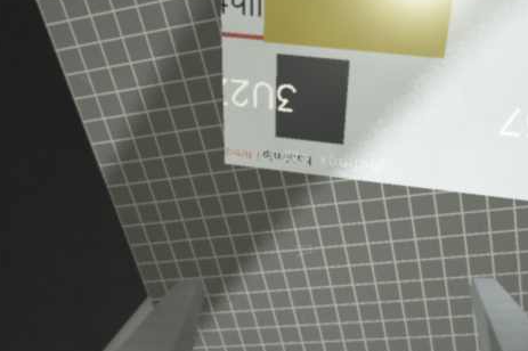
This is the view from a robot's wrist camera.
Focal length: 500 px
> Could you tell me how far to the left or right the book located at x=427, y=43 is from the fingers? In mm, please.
Right by 32 millimetres
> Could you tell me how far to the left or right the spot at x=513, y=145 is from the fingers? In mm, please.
Right by 65 millimetres
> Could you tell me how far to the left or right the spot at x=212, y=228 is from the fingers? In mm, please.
Left by 60 millimetres
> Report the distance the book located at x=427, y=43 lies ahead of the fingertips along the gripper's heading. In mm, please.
85 millimetres
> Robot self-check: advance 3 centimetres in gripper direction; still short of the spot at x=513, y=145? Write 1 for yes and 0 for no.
1
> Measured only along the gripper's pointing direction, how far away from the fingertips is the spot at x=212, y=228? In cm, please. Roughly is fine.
10 centimetres
